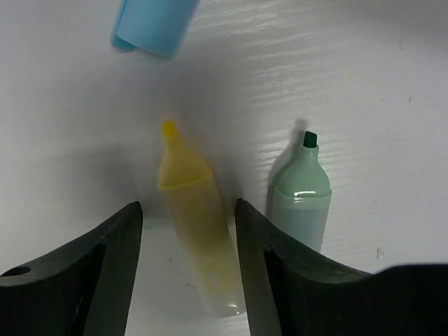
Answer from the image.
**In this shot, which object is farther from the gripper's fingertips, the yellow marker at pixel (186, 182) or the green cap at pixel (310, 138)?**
the green cap

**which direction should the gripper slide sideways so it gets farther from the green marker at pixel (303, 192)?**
left

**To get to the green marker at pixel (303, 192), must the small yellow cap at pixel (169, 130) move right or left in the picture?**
right

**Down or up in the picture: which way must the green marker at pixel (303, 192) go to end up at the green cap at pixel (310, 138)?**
up

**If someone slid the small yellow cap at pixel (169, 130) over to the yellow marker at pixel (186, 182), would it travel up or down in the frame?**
down

